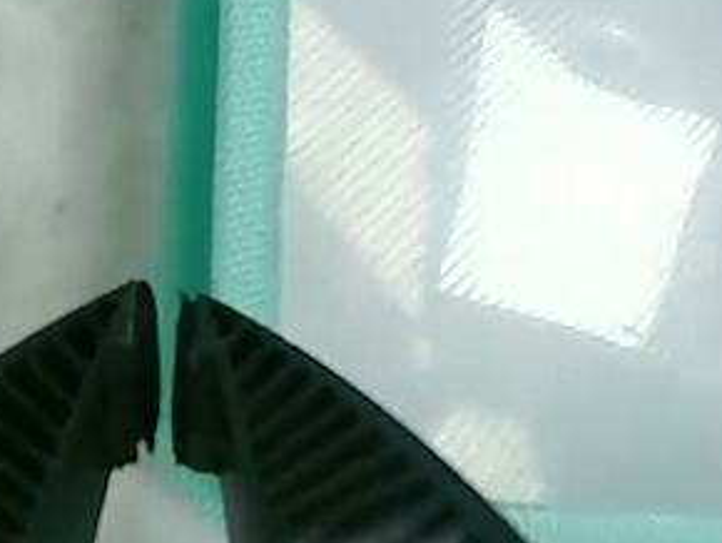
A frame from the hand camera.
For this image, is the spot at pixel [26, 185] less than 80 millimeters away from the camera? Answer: no
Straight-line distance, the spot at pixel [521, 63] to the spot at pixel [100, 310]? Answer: approximately 101 millimeters
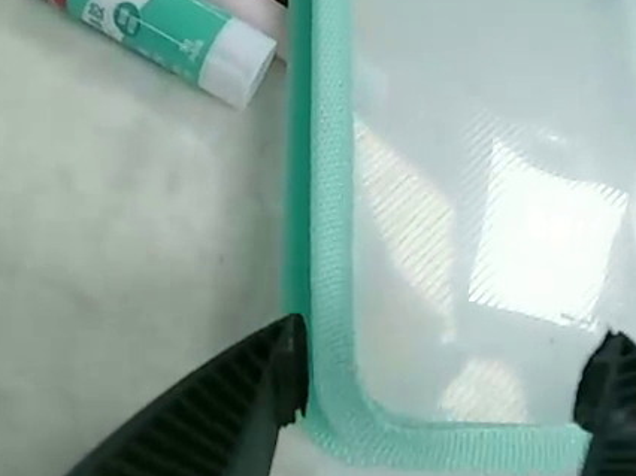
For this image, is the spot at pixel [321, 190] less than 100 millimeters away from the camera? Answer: no
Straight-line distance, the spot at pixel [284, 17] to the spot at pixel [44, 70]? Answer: approximately 63 millimeters
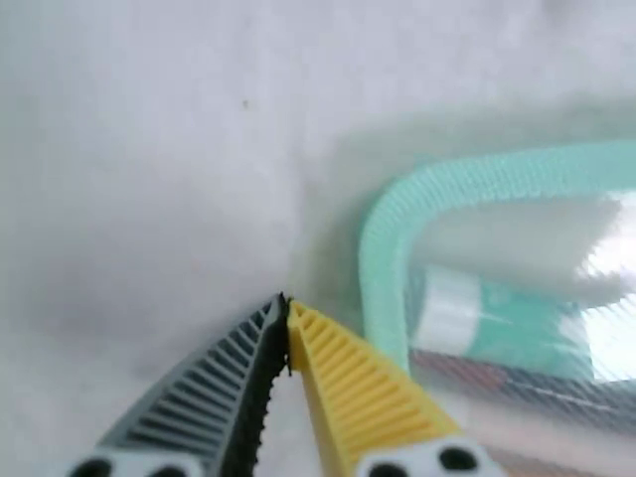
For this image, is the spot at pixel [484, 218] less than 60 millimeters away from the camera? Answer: no
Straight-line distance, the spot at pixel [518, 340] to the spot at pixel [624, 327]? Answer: approximately 35 millimeters
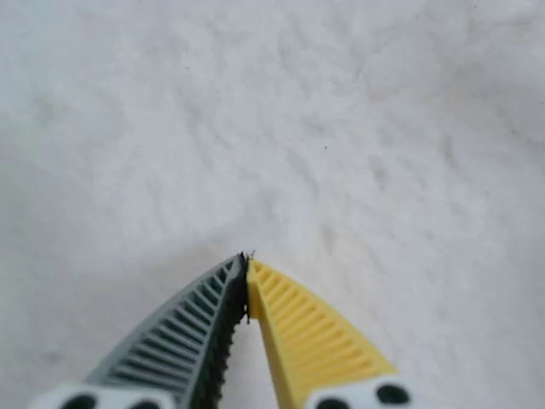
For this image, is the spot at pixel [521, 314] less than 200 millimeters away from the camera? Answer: yes
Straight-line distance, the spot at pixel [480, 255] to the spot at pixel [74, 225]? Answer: approximately 166 millimeters
